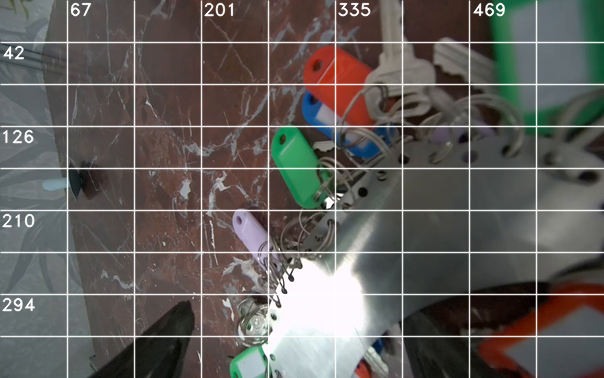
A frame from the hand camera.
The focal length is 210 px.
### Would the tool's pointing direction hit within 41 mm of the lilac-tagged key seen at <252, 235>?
yes

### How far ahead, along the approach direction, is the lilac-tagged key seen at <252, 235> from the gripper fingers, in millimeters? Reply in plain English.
About 51 mm along the axis.

